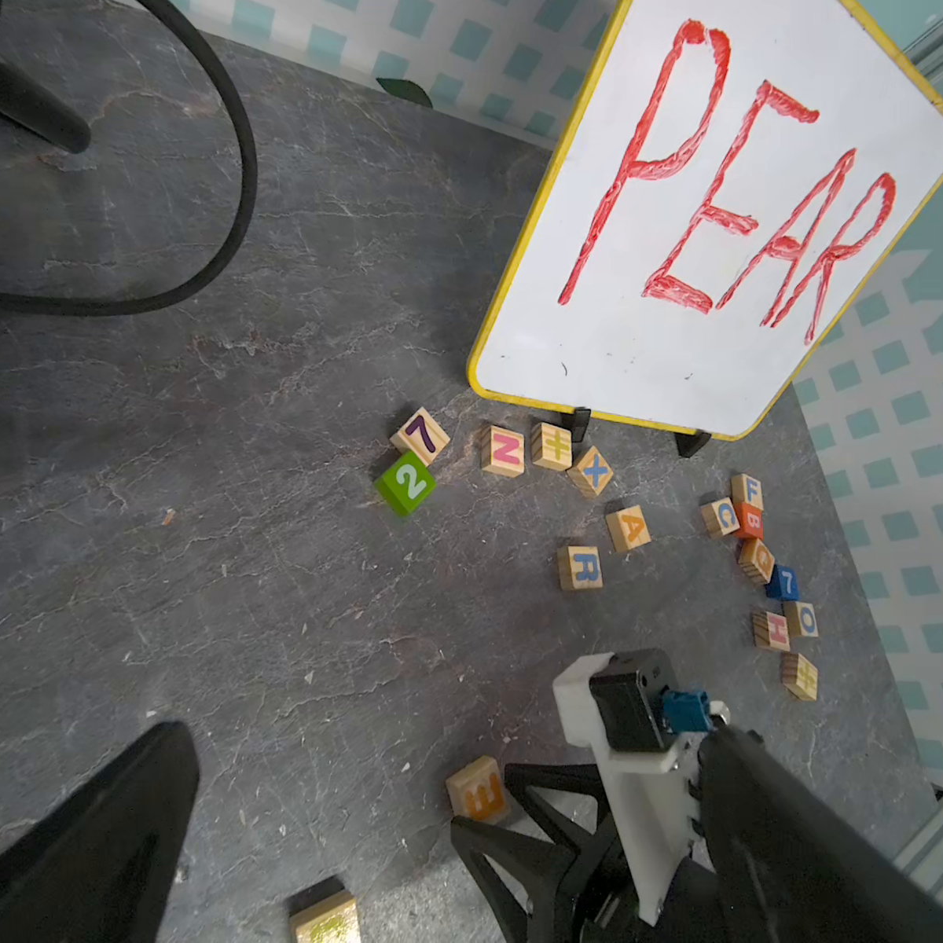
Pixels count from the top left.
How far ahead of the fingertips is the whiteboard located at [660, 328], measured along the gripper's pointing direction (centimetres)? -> 34.2 cm in the pointing direction.
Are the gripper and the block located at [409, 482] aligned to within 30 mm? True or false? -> false
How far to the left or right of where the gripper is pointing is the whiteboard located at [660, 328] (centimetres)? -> From here, 16.7 cm to the right.
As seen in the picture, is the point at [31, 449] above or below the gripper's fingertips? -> The point at [31, 449] appears above the gripper's fingertips in the picture.
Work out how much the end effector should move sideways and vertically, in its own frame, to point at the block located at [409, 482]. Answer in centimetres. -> Go 2.2 cm to the left and 8.0 cm down.
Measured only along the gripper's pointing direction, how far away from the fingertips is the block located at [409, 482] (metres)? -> That'd be 0.236 m.
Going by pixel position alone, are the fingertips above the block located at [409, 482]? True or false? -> False.
